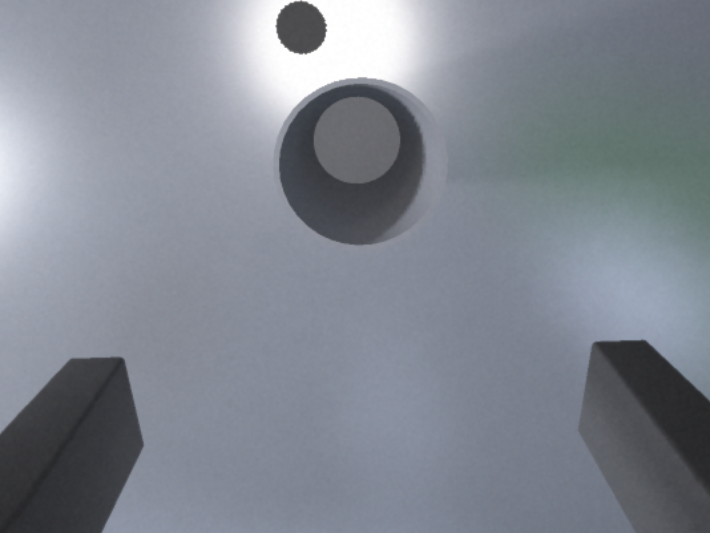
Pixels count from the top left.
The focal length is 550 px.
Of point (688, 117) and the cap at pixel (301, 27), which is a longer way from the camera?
point (688, 117)
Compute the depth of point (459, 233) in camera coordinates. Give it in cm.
roughly 39 cm
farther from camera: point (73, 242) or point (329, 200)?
point (73, 242)
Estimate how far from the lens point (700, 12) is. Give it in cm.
roughly 33 cm
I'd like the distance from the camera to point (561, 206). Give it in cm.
roughly 38 cm
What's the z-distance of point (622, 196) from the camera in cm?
roughly 38 cm
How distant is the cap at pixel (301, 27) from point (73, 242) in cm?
roughly 22 cm
